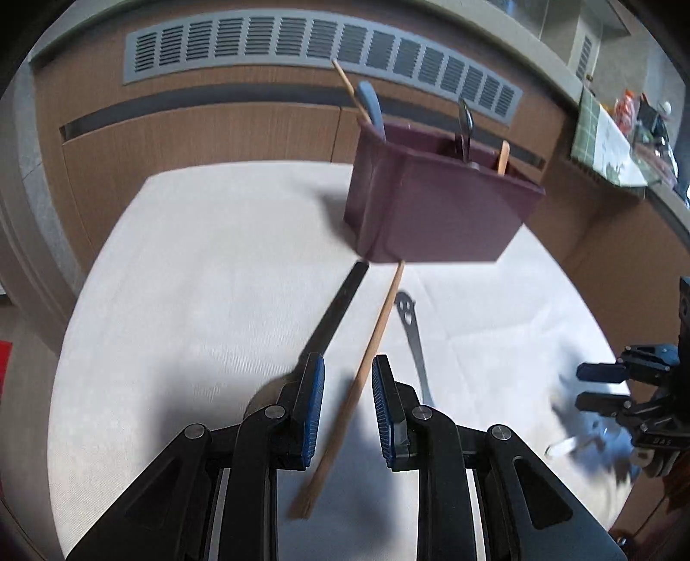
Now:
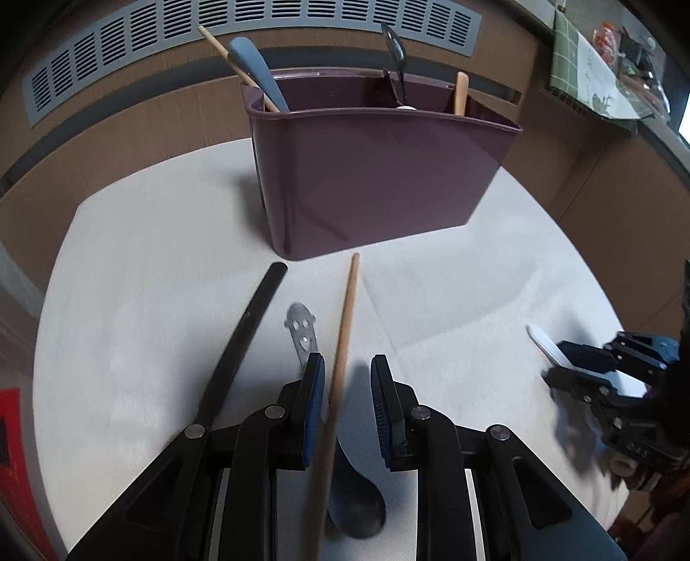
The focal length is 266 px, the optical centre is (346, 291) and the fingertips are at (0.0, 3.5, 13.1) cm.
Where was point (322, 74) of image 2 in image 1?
[411, 126]
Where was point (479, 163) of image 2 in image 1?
[510, 218]
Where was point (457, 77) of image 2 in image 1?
[501, 146]
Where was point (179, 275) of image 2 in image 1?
[272, 254]
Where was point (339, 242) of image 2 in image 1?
[392, 258]
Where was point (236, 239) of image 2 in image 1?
[324, 237]
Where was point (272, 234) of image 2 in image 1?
[360, 239]
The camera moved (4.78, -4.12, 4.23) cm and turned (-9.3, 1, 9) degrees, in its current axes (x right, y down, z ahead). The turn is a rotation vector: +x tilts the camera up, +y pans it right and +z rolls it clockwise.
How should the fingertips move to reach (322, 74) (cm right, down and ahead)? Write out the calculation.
In image 1: (411, 126)
Lens distortion: too large to triangulate
Depth by eye ≈ 13.6 cm
Right of the camera ≈ -1.6 cm
Down from the camera ≈ -14.9 cm
Offset = (right, down, depth) - fingertips = (-1.6, -14.9, 13.6) - (0.0, 3.5, 13.1) = (-1.6, -18.4, 0.5) cm
Is that point where the fingertips would close? no
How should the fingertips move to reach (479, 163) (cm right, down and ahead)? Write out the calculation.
In image 1: (510, 218)
Lens distortion: too large to triangulate
Depth by eye ≈ 15.4 cm
Right of the camera ≈ 9.4 cm
Down from the camera ≈ -9.0 cm
Offset = (right, down, depth) - fingertips = (9.4, -9.0, 15.4) - (0.0, 3.5, 13.1) = (9.4, -12.5, 2.3) cm
Is that point where the fingertips would close? no
